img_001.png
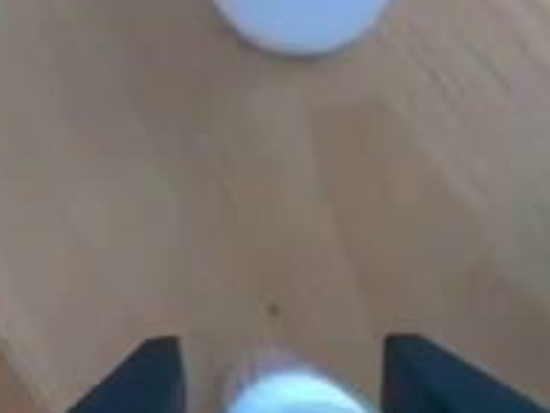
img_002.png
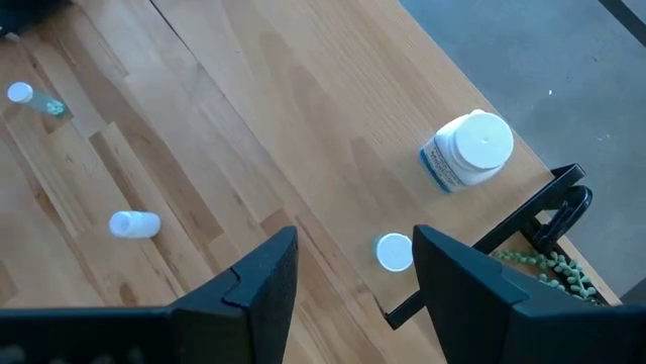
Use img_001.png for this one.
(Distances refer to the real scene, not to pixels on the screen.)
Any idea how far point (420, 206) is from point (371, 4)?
About 37 millimeters
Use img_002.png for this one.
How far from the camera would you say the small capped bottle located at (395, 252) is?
About 230 millimeters
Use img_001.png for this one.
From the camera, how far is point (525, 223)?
About 164 millimeters
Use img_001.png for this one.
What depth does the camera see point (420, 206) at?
About 163 millimeters
